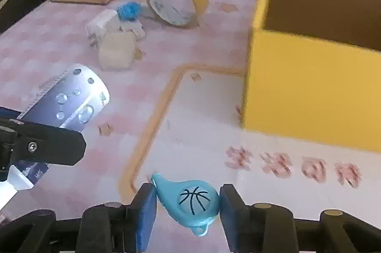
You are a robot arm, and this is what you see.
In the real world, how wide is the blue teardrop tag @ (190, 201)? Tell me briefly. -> Maybe 0.8 inches.
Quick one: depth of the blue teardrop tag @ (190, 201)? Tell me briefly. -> The camera is 5.7 inches from the blue teardrop tag @ (190, 201).
